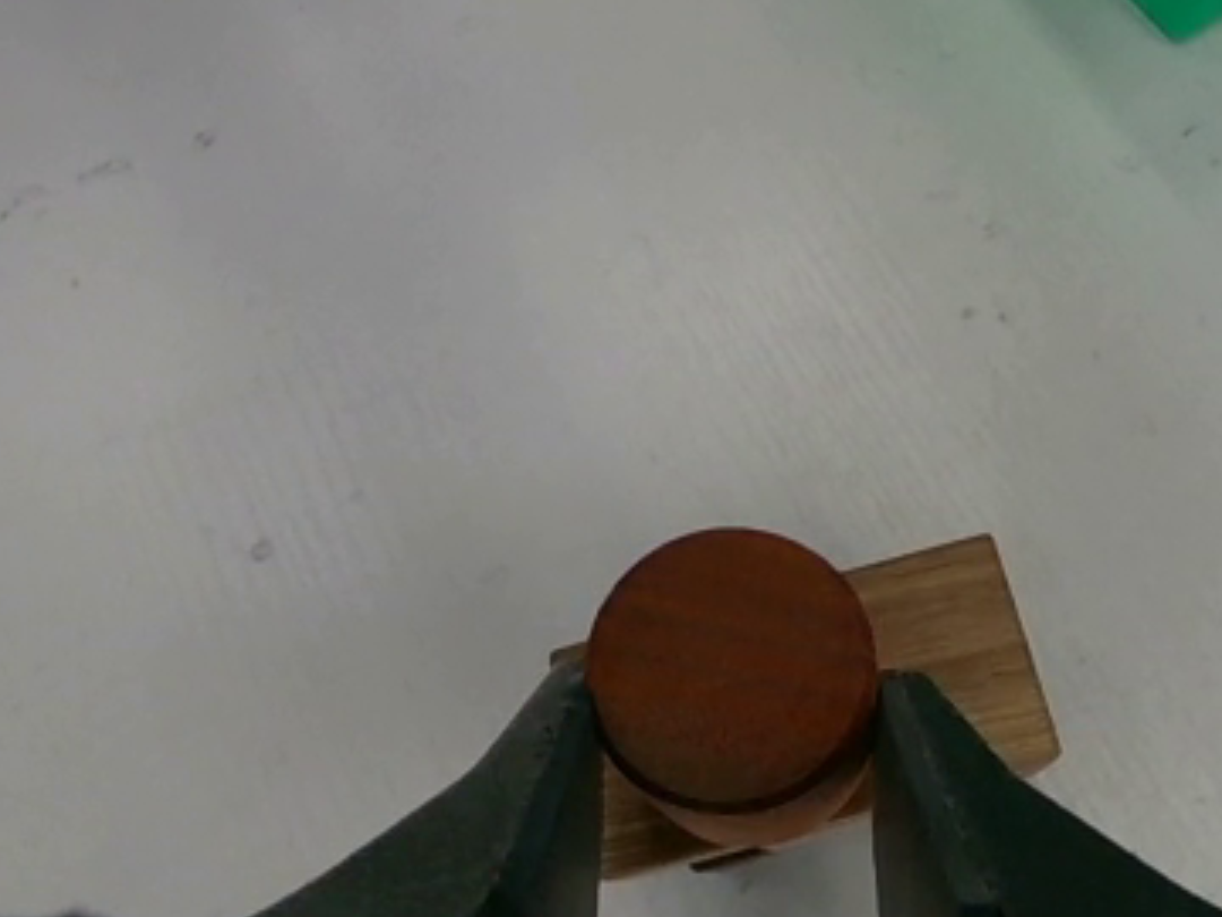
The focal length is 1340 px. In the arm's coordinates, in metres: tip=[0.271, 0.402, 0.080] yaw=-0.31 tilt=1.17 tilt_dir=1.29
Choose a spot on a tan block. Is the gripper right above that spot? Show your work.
Tan block: pixel (969, 646)
Going straight down, the gripper lands at: (748, 667)
Gap right in the image ≈ 0.028 m
Gap up in the image ≈ 0.008 m
Image right, in the arm's axes = (cos(yaw), sin(yaw)) = (cos(-0.31), sin(-0.31)) = (0.952, -0.305)
Image up, in the arm's axes = (-sin(yaw), cos(yaw)) = (0.305, 0.952)
Move = gap right × image right + gap up × image up = 0.028 × (0.952, -0.305) + 0.008 × (0.305, 0.952) = (0.029, -0.001) m
Goal = tip + move = (0.271, 0.402) + (0.029, -0.001) = (0.300, 0.401) m
Distance to move = √(0.029² + (-0.001)²) = 0.029 m
Lined up (within 0.02 m)? 0.029 ≥ 0.02, so no
